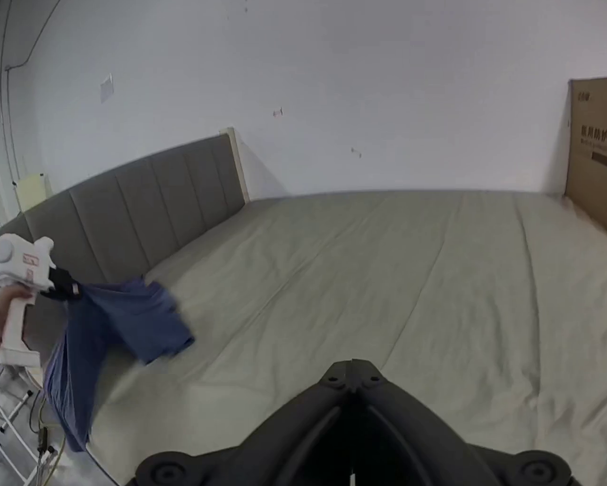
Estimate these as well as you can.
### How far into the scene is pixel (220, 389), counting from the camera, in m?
Approx. 0.354 meters.

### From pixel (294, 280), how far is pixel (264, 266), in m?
Approx. 0.119 meters.

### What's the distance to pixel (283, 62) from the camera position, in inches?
Approx. 39.3 inches.

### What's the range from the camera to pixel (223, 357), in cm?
Approx. 41.5 centimeters.

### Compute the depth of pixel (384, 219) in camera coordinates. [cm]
Approx. 78.4 centimeters.

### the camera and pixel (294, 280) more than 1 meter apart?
No.

